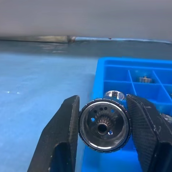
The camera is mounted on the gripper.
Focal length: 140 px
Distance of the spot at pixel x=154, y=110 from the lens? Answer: 69 mm
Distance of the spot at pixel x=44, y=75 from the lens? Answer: 371 mm
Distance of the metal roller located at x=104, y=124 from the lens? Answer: 85 mm
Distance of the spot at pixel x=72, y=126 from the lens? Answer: 66 mm
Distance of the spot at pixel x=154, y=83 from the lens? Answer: 276 mm
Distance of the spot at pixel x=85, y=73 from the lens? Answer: 377 mm
